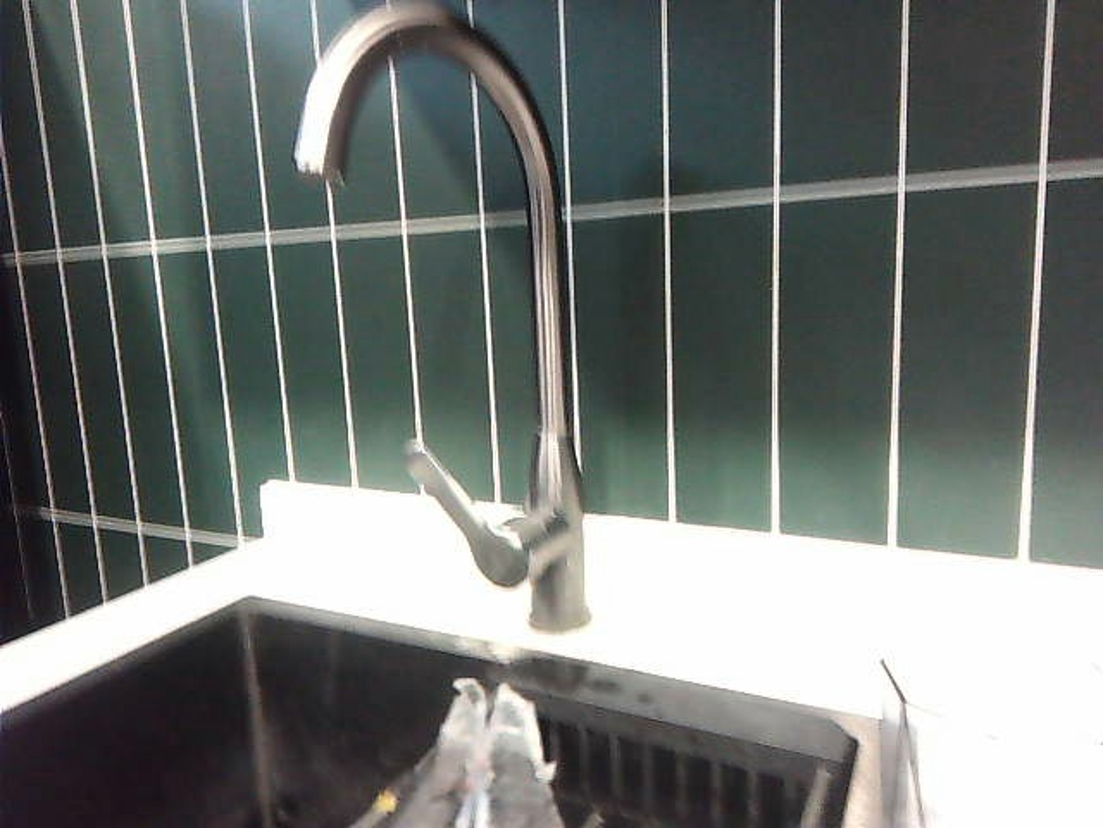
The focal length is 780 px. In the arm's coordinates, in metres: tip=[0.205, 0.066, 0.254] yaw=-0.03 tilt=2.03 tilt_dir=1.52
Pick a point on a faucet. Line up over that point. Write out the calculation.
Faucet: at (548, 344)
Spot straight below the gripper: below the picture
Gap right in the picture ≈ -0.005 m
Gap up in the picture ≈ 0.433 m
Picture right, in the arm's axes = (cos(yaw), sin(yaw)) = (cos(-0.03), sin(-0.03)) = (1.000, -0.030)
Picture up, in the arm's axes = (-sin(yaw), cos(yaw)) = (0.030, 1.000)
Move = gap right · picture right + gap up · picture up = -0.005 · (1.000, -0.030) + 0.433 · (0.030, 1.000) = (0.008, 0.433) m
Target = tip + move = (0.205, 0.066) + (0.008, 0.433) = (0.213, 0.499) m
Distance to move = √(0.008² + 0.433²) = 0.433 m
Lined up already (within 0.02 m)? 0.433 ≥ 0.02, so no
